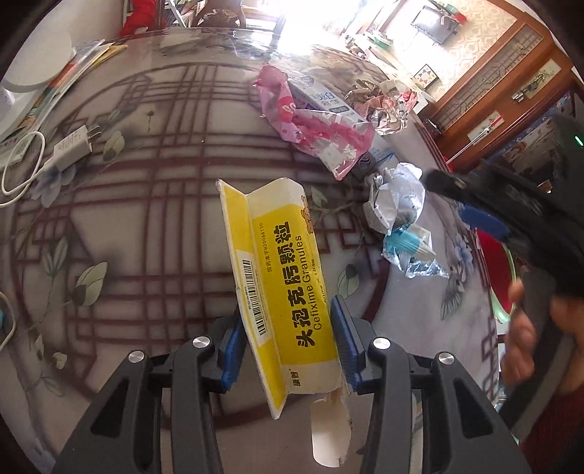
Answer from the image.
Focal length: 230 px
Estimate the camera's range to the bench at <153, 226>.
146 millimetres
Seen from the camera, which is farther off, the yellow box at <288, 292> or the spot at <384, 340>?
the yellow box at <288, 292>
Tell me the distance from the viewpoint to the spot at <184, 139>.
180 millimetres
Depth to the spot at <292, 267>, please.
108 millimetres
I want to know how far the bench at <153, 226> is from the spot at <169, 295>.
54 millimetres
